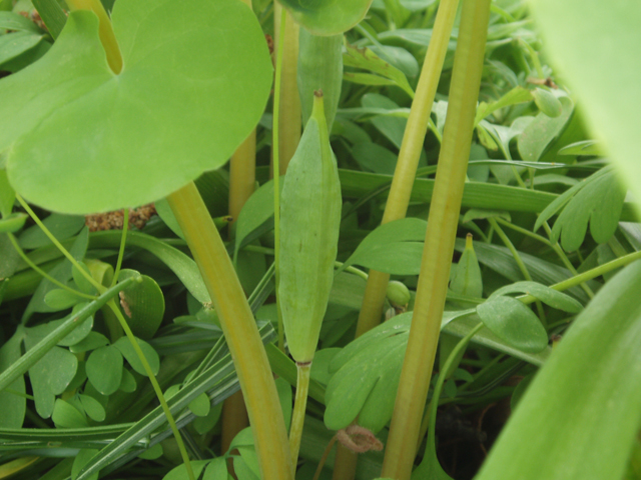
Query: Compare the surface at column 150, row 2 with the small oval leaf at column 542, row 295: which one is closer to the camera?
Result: the surface at column 150, row 2
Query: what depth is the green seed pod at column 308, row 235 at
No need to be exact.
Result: 116 millimetres
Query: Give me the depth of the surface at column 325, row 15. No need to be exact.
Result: 103 millimetres
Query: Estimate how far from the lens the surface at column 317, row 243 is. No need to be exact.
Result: 117 millimetres
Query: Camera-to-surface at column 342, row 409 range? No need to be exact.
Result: 125 millimetres
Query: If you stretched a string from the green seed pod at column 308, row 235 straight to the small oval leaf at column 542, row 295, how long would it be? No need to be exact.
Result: 47 millimetres
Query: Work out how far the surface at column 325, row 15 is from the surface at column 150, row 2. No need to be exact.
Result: 26 millimetres
